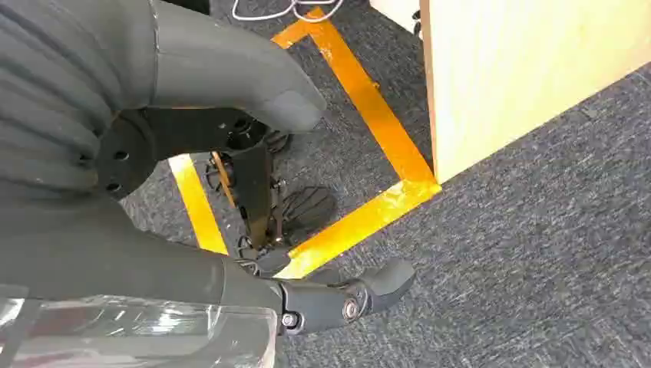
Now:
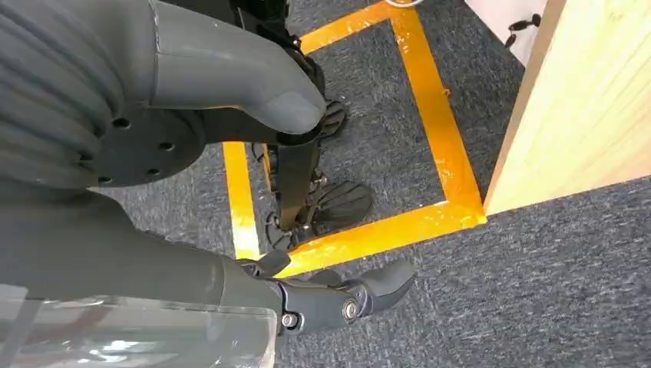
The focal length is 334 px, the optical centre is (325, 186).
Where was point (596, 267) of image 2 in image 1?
[542, 202]
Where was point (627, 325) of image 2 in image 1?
[580, 244]
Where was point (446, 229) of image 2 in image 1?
[408, 206]
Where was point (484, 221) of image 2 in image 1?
[439, 189]
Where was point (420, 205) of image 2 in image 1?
[379, 191]
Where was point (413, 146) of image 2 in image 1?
[359, 140]
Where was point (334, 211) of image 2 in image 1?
[301, 219]
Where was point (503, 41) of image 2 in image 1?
[412, 31]
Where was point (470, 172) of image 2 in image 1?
[415, 149]
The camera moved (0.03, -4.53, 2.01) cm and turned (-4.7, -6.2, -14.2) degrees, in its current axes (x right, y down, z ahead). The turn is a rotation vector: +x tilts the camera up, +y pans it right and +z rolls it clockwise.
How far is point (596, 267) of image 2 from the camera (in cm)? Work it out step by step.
In image 1: (542, 202)
Lens distortion: small
Corrected for the turn = (542, 202) rotated by (4.7, 6.2, 14.2) degrees = (587, 236)
Disparity in y = 236 - 267 = -31 px
Pixels from centre = 236 - 186 = 50 px
Depth = (focal length * move down - pixels from centre * move ahead) / disparity = (334 * (-4.53) - 50 * 2.01) / (-31) = (-1513.02 - 100.5) / (-31) = -1613.52 / (-31) = 52.0 cm
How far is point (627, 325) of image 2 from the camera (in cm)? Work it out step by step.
In image 1: (580, 244)
Lens distortion: small
Corrected for the turn = (580, 244) rotated by (4.7, 6.2, 14.2) degrees = (615, 290)
Disparity in y = 290 - 325 = -35 px
Pixels from centre = 290 - 186 = 104 px
Depth = (focal length * move down - pixels from centre * move ahead) / disparity = (334 * (-4.53) - 104 * 2.01) / (-35) = (-1513.02 - 209.04) / (-35) = -1722.06 / (-35) = 49.2 cm
